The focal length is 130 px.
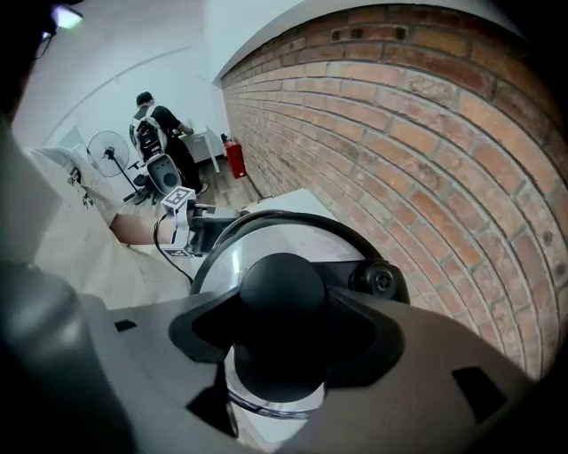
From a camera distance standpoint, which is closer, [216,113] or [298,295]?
[298,295]

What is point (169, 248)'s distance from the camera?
0.220 metres

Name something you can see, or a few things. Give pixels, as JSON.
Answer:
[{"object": "fan", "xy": [109, 146]}, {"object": "person", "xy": [158, 120]}]

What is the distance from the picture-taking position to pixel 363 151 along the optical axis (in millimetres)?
323

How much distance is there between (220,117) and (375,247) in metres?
2.621

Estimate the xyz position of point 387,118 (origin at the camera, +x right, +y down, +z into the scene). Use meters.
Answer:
(0.244, -0.246, 0.221)

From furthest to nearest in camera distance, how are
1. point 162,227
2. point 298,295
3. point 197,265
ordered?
point 197,265 → point 162,227 → point 298,295

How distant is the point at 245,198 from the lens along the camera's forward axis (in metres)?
1.744

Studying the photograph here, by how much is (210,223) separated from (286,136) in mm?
610

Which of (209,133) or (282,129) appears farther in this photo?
(209,133)

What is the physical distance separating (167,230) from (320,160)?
1.792ft

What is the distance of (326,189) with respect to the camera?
0.538m

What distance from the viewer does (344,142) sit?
0.364 meters

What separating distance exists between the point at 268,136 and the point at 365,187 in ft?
2.444

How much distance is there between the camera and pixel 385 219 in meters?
0.341

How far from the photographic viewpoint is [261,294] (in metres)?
0.089

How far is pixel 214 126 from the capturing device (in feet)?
6.013

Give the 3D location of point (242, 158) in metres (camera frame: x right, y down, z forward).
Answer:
(-0.590, -0.926, 1.785)
